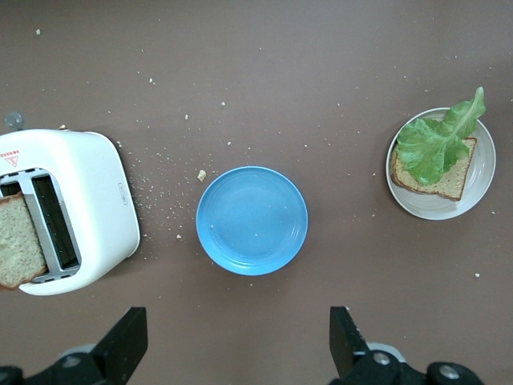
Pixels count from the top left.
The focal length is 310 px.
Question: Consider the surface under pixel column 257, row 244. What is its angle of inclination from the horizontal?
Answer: roughly 2°

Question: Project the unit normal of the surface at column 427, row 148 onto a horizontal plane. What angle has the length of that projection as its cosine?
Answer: roughly 73°

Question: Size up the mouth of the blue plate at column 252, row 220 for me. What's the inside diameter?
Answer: roughly 18.4 cm

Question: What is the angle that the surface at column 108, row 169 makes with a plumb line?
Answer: roughly 1°

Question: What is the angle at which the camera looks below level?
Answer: roughly 83°

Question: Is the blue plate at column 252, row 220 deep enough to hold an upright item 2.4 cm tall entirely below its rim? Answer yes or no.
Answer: no

